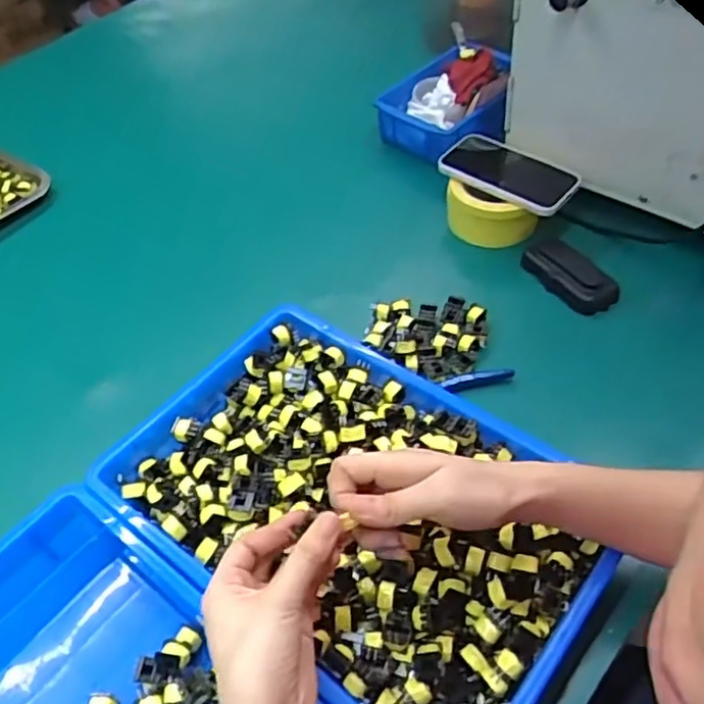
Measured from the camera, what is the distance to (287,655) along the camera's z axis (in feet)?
1.181

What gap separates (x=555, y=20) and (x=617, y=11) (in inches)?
2.27

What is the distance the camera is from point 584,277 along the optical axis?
69.8cm

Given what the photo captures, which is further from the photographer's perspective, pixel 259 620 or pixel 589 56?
pixel 589 56

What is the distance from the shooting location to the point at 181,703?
45.5cm

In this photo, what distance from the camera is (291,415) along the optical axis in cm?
57.8

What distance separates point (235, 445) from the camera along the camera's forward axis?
567 millimetres

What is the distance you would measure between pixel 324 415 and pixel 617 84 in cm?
46.3

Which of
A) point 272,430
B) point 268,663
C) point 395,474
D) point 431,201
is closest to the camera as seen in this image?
point 268,663

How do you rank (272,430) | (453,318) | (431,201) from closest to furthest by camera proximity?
1. (272,430)
2. (453,318)
3. (431,201)

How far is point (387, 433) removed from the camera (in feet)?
1.822

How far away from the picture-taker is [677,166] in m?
0.705

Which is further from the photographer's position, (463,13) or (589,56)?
(463,13)

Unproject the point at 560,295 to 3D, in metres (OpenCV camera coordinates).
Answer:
(0.218, -0.059, 0.711)

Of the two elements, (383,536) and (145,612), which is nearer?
(383,536)

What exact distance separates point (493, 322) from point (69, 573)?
0.451 metres

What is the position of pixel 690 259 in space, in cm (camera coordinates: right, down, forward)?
(35.1, -9.6, 70.6)

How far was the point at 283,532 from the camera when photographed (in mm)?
414

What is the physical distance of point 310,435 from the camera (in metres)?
0.563

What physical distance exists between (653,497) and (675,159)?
414 millimetres

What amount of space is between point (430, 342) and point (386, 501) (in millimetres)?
289

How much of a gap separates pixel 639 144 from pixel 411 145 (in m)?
0.294

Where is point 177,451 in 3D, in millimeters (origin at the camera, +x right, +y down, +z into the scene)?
(-153, 87, 596)
